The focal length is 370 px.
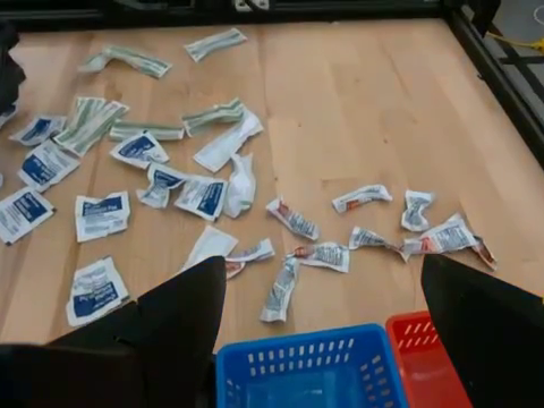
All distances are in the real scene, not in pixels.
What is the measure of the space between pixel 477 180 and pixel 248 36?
0.371 m

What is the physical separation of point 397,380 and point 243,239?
0.582ft

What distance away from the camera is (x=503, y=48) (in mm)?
1988

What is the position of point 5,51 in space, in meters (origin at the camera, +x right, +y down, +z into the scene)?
(-0.252, -0.144, 0.355)

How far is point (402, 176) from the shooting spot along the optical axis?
0.389m

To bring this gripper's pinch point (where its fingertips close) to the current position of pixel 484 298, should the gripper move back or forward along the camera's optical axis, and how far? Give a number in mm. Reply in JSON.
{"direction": "back", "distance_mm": 34}

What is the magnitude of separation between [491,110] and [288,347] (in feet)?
1.305

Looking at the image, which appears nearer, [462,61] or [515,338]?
[515,338]

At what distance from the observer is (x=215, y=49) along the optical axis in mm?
519

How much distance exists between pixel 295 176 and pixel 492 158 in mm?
227

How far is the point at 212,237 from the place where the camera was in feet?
1.133

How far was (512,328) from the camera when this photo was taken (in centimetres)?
6.7

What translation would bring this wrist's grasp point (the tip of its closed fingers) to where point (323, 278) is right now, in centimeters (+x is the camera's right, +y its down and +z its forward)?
(3.1, 4.7, 21.5)

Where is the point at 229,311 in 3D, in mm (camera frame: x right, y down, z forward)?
(-35, 89, 306)

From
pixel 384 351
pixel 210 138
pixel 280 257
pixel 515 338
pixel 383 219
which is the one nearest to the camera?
pixel 515 338

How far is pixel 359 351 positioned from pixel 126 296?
195 mm

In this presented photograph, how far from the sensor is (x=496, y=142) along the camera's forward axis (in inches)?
16.46

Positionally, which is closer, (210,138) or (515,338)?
(515,338)

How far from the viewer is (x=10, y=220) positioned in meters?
0.357

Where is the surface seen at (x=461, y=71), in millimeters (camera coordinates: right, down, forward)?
(262, -182, 495)

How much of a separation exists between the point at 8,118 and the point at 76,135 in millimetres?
90

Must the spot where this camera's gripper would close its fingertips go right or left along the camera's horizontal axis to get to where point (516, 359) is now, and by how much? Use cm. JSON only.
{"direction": "right", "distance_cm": 3.1}

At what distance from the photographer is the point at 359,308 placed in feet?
1.006

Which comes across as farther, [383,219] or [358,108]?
[358,108]

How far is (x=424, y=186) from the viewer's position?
1.251 ft

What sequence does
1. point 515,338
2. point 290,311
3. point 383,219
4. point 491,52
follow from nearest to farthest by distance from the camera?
point 515,338
point 290,311
point 383,219
point 491,52

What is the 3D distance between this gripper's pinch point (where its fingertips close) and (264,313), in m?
0.206
